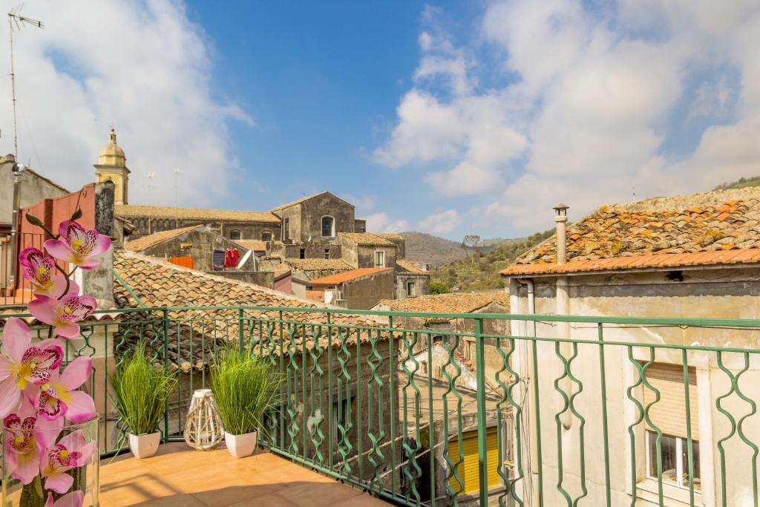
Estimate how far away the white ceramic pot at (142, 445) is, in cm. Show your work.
Edges: (128, 441), (160, 441)
Actual span ≈ 24.9 cm
Span in pixels = 160 - 128 = 32 px
Focal length ≈ 520 px
Distance = focal length × actual span / span in pixels = 520 × 24.9 / 32 = 404.6 cm
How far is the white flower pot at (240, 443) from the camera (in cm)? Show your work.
Edges: (225, 442), (257, 442)
Actual span ≈ 24.5 cm
Span in pixels = 257 - 225 = 32 px
Distance = focal length × actual span / span in pixels = 520 × 24.5 / 32 = 398.1 cm
